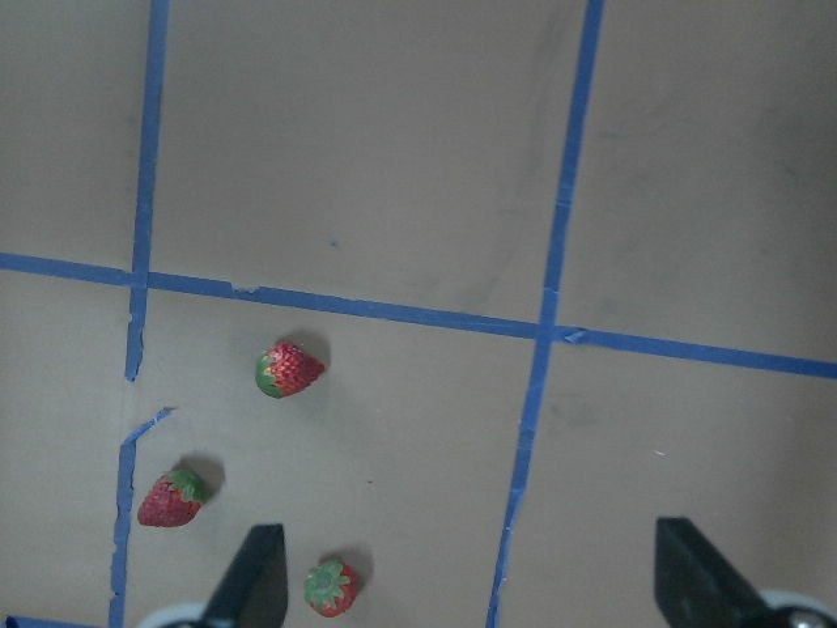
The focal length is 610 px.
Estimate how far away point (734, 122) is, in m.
0.349
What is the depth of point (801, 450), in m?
0.381
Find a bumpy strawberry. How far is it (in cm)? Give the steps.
Location: (175, 497)
Edge pixels: (151, 488), (194, 516)
Span in pixels = √((194 - 151)² + (516 - 488)²) = 51 px
True span ≈ 3.0 cm
Depth = focal length × true span / span in pixels = 610 × 3.0 / 51 = 35.9 cm
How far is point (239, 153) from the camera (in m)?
0.349
